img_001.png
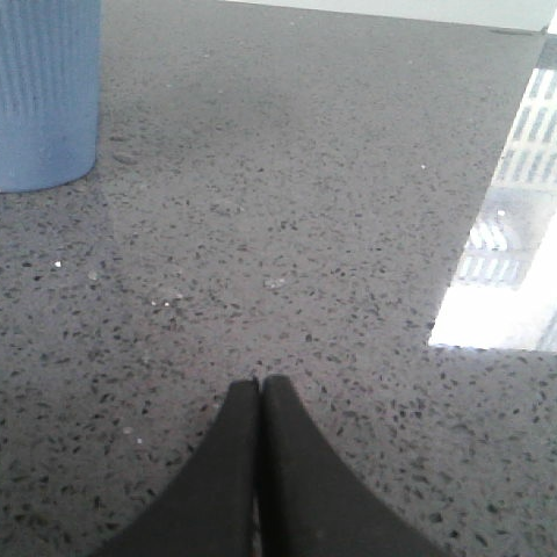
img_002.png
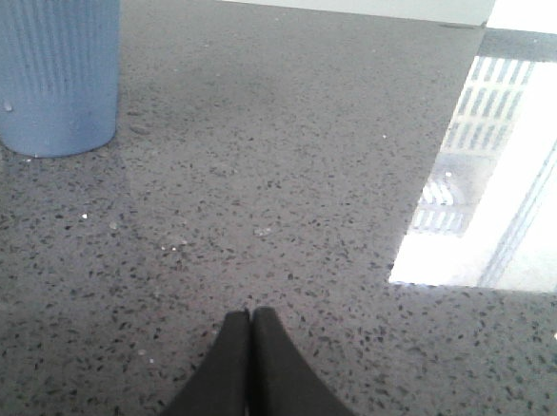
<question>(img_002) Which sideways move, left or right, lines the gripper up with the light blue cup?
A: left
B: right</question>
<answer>A</answer>
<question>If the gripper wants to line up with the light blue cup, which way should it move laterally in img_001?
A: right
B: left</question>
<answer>B</answer>
